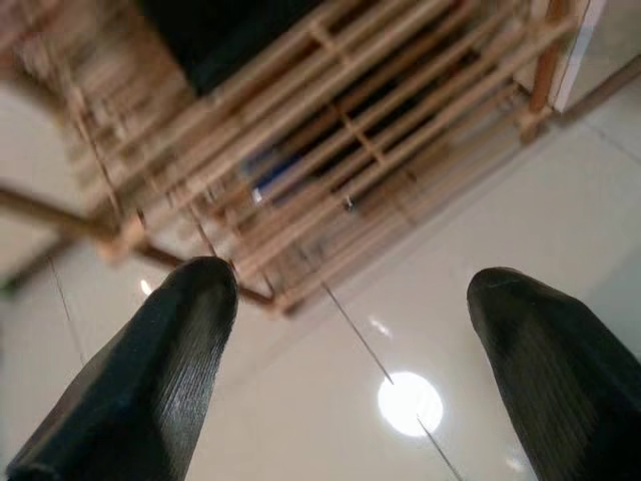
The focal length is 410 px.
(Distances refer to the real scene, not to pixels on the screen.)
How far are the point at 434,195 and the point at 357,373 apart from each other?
0.360 meters

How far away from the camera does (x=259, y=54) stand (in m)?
0.387

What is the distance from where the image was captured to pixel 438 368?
687mm

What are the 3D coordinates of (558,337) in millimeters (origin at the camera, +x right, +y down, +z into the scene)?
(39, 16, 68)

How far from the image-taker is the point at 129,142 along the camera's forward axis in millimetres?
414

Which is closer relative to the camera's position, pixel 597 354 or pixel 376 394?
pixel 597 354

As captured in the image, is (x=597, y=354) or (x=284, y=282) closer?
(x=597, y=354)

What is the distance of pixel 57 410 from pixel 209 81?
38.2 centimetres

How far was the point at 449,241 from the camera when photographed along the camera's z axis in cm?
74.6

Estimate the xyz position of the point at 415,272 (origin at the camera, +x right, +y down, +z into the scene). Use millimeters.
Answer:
(169, 59, 751)

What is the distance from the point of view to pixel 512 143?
2.478ft

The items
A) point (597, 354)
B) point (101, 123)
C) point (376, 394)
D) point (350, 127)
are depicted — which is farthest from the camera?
point (376, 394)

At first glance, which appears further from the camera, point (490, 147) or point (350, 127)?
point (490, 147)

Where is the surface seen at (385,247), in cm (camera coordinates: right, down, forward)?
(11.9, 1.4, 78.5)

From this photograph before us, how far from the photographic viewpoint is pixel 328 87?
369 millimetres

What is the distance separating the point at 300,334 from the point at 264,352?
84 mm

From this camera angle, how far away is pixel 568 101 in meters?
0.689

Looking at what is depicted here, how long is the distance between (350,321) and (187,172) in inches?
17.89

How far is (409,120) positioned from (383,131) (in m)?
0.041

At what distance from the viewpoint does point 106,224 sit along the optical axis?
0.371 meters

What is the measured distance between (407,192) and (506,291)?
72.3 centimetres

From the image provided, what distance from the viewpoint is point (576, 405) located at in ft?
0.208

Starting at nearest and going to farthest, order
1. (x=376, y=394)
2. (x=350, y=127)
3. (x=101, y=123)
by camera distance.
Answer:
(x=101, y=123)
(x=350, y=127)
(x=376, y=394)
